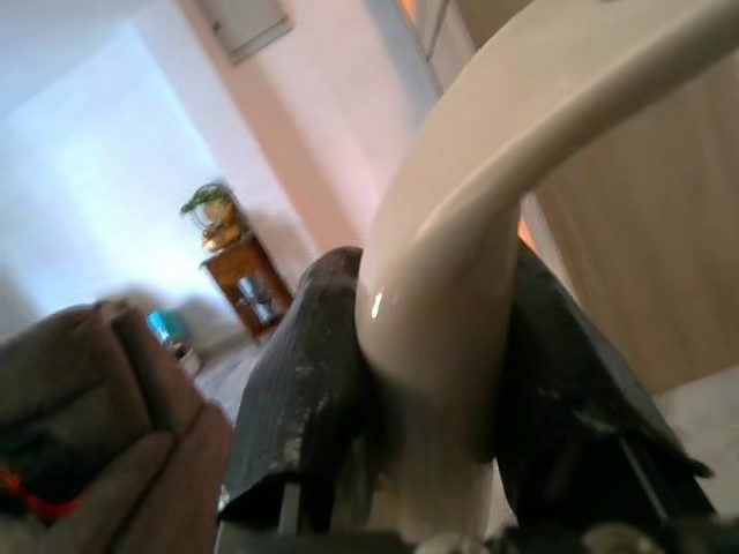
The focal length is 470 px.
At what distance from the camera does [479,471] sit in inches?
2.91

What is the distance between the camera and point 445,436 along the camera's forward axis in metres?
0.069

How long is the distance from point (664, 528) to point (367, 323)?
68 mm

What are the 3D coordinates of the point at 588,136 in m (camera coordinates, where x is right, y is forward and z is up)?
(0.039, 0.082, 0.024)

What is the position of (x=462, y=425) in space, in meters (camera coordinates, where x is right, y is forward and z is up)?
(0.013, 0.068, -0.023)

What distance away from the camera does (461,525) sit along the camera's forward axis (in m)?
0.075

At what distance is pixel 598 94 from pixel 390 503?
0.243 ft

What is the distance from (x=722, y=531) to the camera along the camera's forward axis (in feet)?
0.285

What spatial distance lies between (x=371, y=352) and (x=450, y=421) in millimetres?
16

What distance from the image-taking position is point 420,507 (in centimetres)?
7.5

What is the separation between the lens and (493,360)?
0.064 metres

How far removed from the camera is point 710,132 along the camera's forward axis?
0.946m

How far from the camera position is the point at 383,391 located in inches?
2.61

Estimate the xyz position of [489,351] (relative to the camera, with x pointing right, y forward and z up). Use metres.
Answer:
(0.016, 0.063, -0.011)

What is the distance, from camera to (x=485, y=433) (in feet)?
0.228
